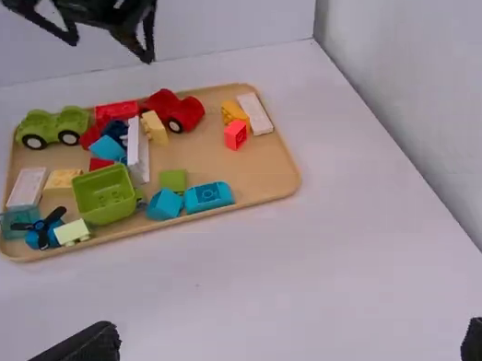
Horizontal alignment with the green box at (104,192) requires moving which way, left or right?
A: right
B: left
B

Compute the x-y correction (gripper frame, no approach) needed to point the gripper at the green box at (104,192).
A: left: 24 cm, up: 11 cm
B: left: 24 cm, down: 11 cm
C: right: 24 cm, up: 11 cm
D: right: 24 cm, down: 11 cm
B

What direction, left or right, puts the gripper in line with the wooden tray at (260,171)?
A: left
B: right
A

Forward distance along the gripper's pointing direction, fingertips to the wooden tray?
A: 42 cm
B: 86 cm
A

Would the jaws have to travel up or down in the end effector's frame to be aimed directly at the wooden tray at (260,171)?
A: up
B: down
B

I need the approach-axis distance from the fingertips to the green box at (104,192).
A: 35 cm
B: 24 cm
A

